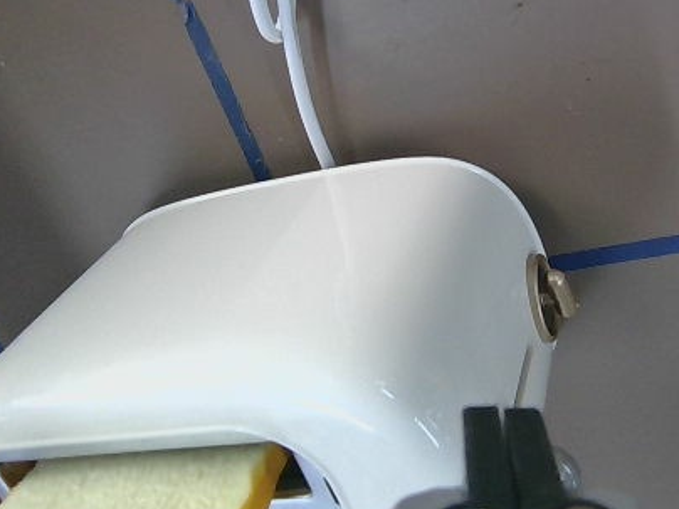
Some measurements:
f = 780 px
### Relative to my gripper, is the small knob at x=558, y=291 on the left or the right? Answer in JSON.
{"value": "right"}

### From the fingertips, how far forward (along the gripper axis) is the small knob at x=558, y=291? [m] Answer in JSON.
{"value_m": 0.183}

